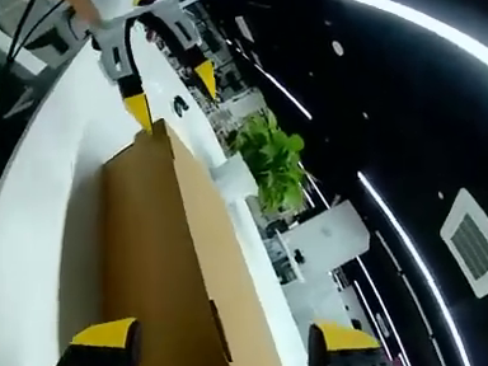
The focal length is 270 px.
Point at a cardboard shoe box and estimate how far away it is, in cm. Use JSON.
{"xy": [176, 272], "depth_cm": 18.0}
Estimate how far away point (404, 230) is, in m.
3.208
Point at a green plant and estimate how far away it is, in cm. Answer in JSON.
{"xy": [268, 149], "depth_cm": 82.6}
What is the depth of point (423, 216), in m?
2.620
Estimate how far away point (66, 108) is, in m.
0.283
